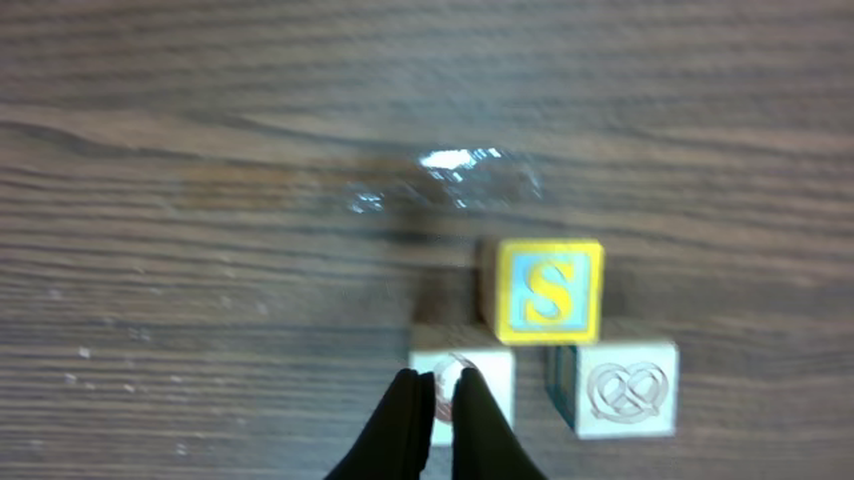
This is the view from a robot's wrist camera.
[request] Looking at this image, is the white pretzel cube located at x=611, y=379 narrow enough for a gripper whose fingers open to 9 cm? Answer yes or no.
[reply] yes
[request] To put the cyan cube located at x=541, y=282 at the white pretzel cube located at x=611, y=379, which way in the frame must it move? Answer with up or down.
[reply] down
